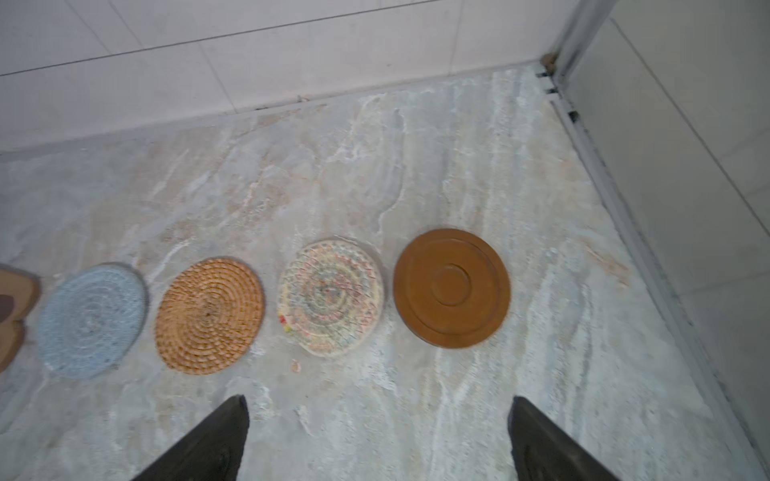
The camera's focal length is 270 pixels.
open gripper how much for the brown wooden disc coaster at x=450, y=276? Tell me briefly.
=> The width across the brown wooden disc coaster at x=450, y=276 works out to 4.3 in.
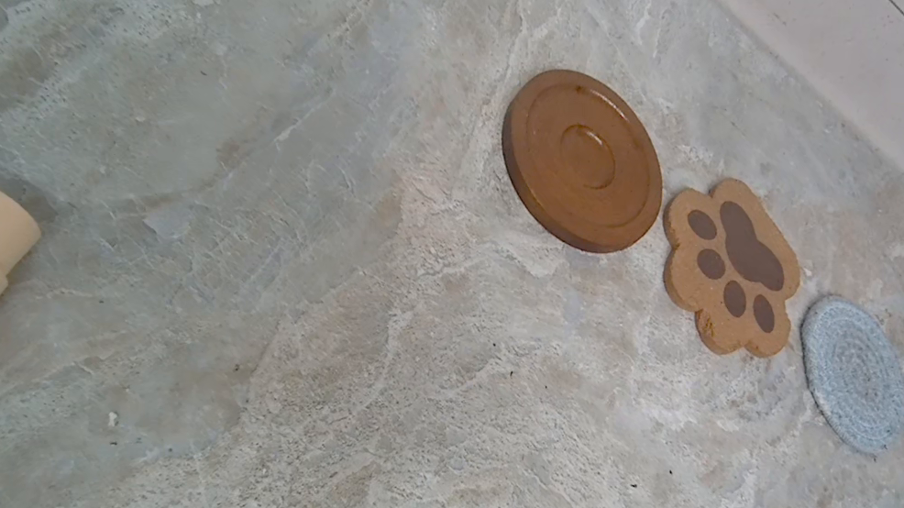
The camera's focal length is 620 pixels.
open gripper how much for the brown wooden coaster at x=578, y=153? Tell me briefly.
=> The width across the brown wooden coaster at x=578, y=153 works out to 4.3 in.
